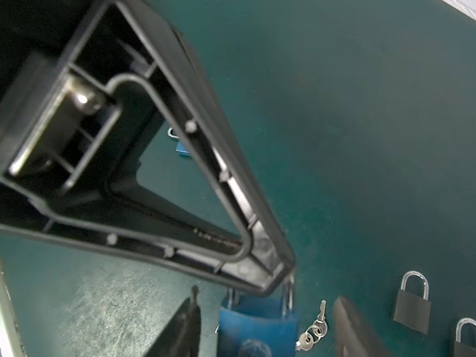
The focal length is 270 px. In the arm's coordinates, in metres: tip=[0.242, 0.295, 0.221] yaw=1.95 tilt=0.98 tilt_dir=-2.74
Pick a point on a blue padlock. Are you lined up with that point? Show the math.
Blue padlock: at (258, 348)
Going straight down, the gripper lands at: (264, 313)
Gap right in the picture: about -0.001 m
Gap up in the picture: about -0.009 m
Picture right, in the arm's axes = (cos(yaw), sin(yaw)) = (cos(1.95), sin(1.95)) = (-0.370, 0.929)
Picture up, in the arm's axes = (-sin(yaw), cos(yaw)) = (-0.929, -0.370)
Move = gap right * picture right + gap up * picture up = -0.001 * (-0.370, 0.929) + (-0.009) * (-0.929, -0.370) = (0.009, 0.002) m
Goal = tip + move = (0.242, 0.295) + (0.009, 0.002) = (0.251, 0.297) m
Distance to move = sqrt(0.009^2 + 0.002^2) = 0.009 m
Lined up (within 0.02 m)? 0.009 < 0.02, so yes
